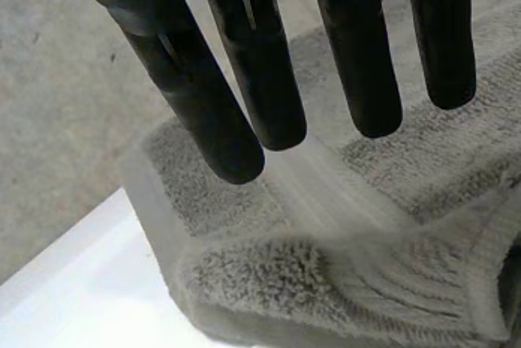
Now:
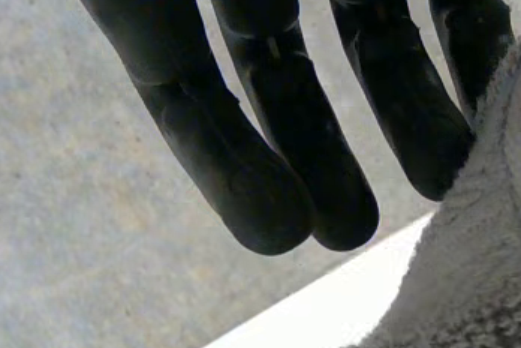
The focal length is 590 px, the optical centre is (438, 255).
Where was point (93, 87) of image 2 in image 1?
out of view
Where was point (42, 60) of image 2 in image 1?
out of view
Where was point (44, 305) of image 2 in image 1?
out of view
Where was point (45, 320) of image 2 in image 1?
out of view
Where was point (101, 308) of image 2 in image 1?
out of view
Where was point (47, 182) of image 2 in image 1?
out of view
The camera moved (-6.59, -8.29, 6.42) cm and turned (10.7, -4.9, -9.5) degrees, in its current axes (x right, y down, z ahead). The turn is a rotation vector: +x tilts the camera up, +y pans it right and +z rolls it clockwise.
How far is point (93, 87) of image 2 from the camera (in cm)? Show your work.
Match in image 1: out of view, so can't triangulate
Depth by eye: about 51.5 cm
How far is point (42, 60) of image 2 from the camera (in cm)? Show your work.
Match in image 1: out of view, so can't triangulate
Depth by eye: about 49.8 cm
